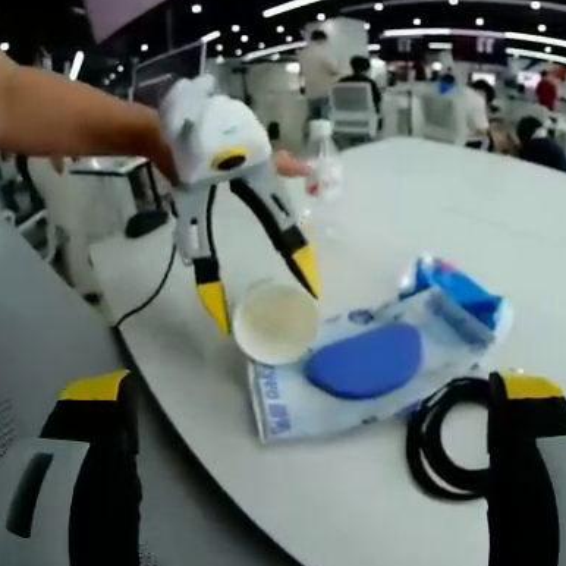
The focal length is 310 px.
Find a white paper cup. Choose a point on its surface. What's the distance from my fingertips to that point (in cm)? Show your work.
Where the fingertips would meet: pixel (332, 368), depth: about 12.8 cm
White paper cup: pixel (276, 321), depth: about 24.9 cm
Ahead = object depth - fingertip depth = 24.9 - 12.8 = 12.1 cm
Right of the fingertips: about -3.6 cm
Down from the fingertips: about 1.1 cm
Straight-line distance = sqrt(ahead^2 + right^2 + down^2) = sqrt(12.1^2 + (-3.6)^2 + 1.1^2) = 12.7 cm
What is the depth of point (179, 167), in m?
0.221
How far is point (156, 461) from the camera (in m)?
0.183
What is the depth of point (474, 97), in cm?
211.2
